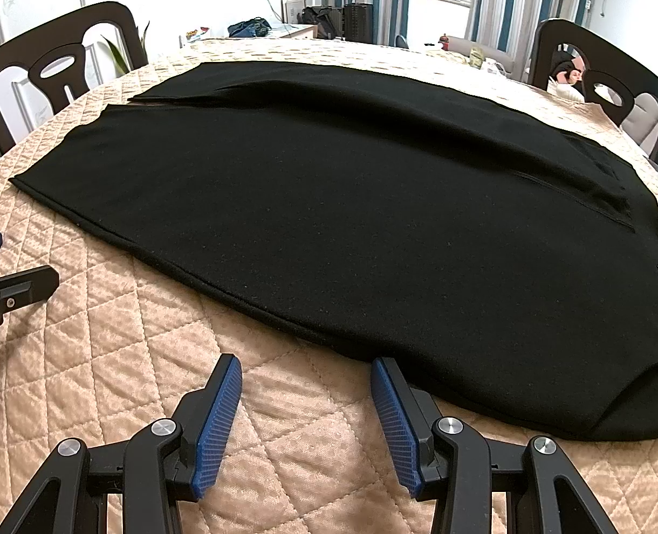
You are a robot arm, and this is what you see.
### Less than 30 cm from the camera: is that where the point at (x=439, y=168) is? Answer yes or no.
Yes.

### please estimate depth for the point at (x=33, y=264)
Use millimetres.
148 mm.

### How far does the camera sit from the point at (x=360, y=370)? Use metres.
0.123 m.

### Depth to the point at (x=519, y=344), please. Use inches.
4.9 in.

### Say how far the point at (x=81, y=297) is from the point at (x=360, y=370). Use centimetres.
14.3 cm.

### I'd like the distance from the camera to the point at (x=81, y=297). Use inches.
5.4 in.

